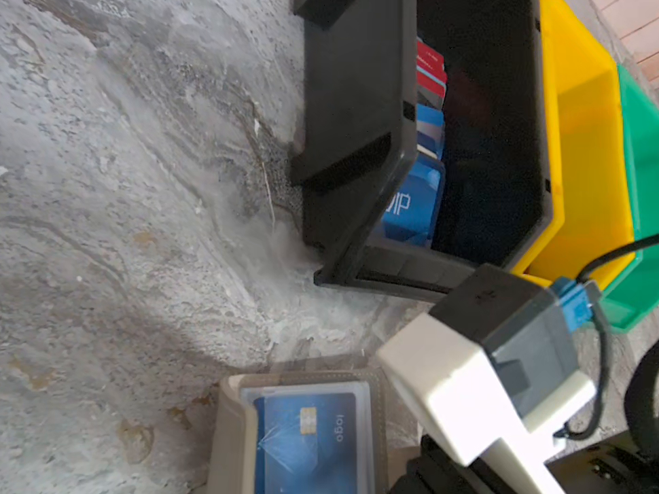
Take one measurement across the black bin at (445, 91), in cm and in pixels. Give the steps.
Physical span: about 13.1 cm
Edges: (305, 100), (540, 85)
Span in pixels = sqrt((540 - 305)^2 + (100 - 85)^2) = 235 px
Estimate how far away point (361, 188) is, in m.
0.196
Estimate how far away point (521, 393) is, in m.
0.122
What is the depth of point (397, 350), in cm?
13.4
